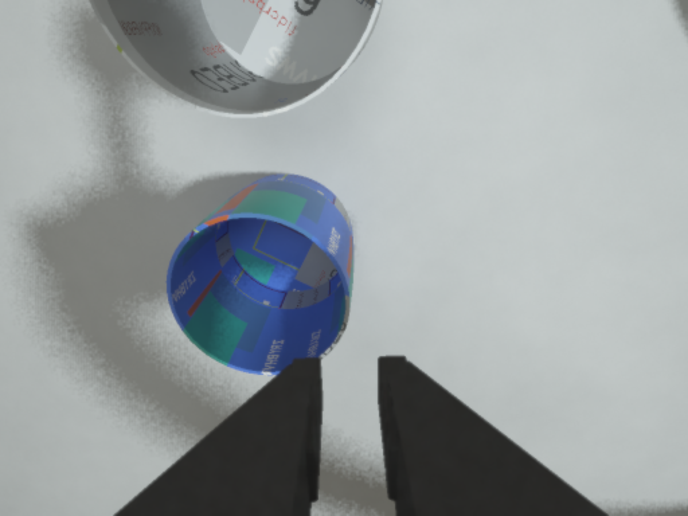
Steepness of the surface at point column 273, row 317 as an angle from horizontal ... 87°
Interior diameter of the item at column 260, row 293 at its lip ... 6.9 centimetres
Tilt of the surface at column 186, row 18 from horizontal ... 87°
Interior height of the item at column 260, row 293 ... 6.5 centimetres
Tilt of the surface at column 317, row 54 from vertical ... 90°
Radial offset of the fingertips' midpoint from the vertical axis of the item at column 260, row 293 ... 4.2 centimetres
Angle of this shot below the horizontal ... 65°
